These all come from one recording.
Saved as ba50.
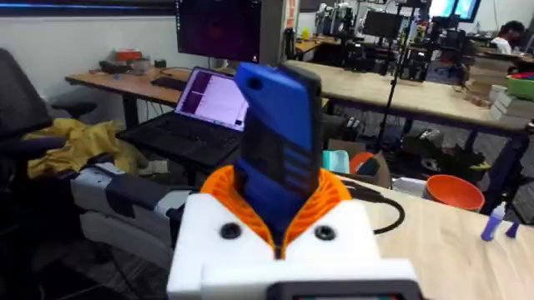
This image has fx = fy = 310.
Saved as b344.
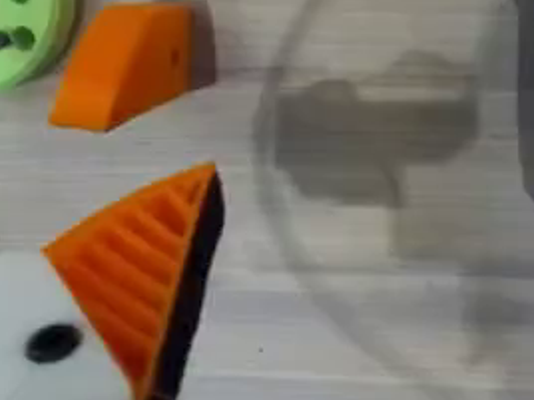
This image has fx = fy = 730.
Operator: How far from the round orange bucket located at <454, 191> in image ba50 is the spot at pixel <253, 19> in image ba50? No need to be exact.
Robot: roughly 1.3 metres
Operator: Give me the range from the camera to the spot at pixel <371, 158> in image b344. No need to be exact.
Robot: It's about 0.3 metres away.
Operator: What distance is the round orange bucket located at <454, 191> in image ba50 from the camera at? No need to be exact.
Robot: About 1.0 metres from the camera.
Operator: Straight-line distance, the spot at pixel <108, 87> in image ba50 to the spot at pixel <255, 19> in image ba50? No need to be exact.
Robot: Just about 0.9 metres.
